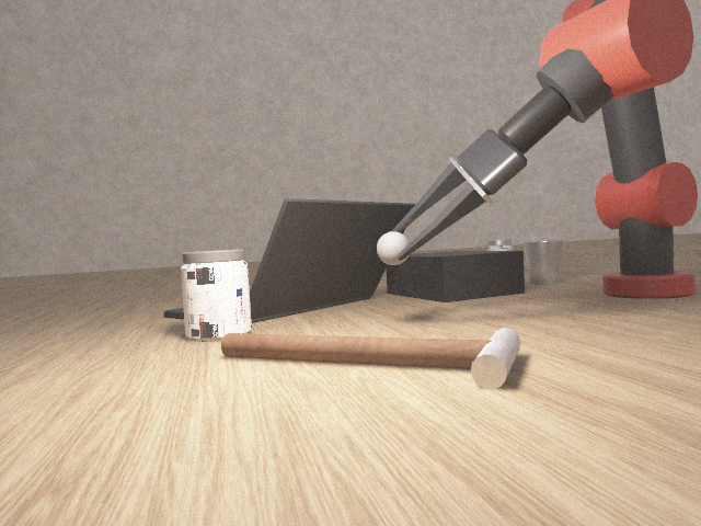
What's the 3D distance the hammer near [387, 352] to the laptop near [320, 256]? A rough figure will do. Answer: The distance of the hammer near [387, 352] from the laptop near [320, 256] is about 37 cm.
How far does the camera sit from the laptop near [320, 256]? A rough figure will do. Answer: Measured from the camera, the laptop near [320, 256] is 81 cm away.
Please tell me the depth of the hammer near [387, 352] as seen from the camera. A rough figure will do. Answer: Seen from the camera, the hammer near [387, 352] lies at a depth of 46 cm.
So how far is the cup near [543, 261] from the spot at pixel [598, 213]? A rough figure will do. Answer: distance from the cup near [543, 261] to the spot at pixel [598, 213] is roughly 22 cm
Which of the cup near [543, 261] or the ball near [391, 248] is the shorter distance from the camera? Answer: Between the cup near [543, 261] and the ball near [391, 248], the one more in the foreground is the ball.
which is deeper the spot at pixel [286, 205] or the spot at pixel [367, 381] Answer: Of the spot at pixel [286, 205] and the spot at pixel [367, 381], the one with the larger depth is the spot at pixel [286, 205].
